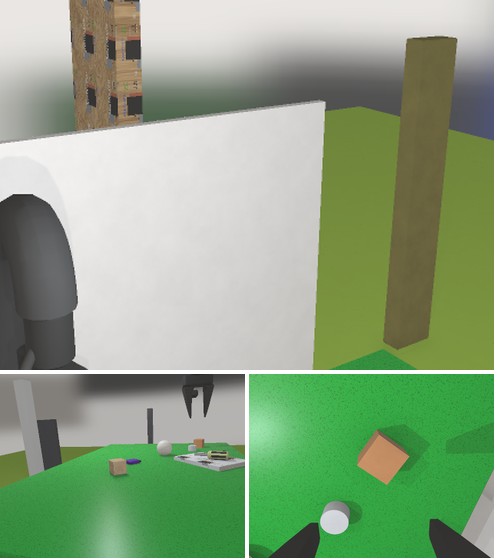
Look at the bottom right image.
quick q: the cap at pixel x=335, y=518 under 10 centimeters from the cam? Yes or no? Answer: No
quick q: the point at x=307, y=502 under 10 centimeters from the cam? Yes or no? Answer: No
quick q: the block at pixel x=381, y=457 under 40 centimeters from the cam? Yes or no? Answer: Yes
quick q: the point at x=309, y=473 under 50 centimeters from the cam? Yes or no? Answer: Yes
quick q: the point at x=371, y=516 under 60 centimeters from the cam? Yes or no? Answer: Yes
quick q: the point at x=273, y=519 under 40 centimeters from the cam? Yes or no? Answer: Yes
